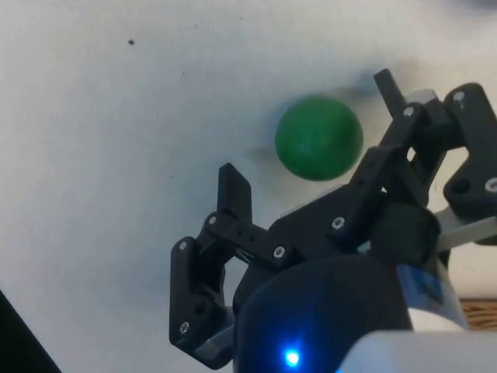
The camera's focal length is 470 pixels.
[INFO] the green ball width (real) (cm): 4
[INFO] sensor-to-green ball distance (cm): 22
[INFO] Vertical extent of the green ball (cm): 4
